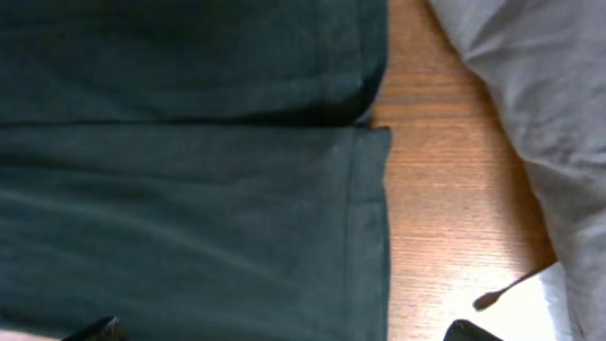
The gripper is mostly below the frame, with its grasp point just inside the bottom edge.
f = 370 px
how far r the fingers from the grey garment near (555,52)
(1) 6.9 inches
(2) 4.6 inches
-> (1) 6.9 inches
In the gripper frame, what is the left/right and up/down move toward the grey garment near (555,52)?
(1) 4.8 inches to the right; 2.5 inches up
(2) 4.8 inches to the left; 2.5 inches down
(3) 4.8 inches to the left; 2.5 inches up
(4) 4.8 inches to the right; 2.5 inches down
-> (1) 4.8 inches to the right; 2.5 inches up
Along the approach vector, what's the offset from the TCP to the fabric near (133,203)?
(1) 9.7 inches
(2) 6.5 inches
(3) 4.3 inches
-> (2) 6.5 inches
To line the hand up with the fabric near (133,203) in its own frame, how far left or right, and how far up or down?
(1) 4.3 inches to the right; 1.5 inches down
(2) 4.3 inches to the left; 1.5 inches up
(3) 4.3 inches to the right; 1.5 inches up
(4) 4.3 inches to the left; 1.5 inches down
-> (4) 4.3 inches to the left; 1.5 inches down
